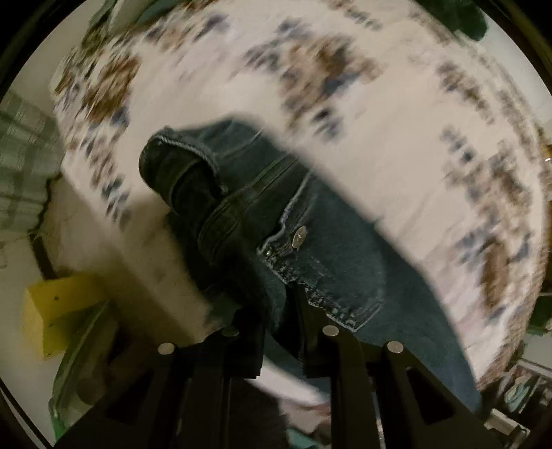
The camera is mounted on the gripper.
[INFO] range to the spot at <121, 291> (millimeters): 276
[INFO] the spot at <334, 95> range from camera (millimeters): 250
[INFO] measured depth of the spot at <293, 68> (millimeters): 249
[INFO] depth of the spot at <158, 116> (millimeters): 259
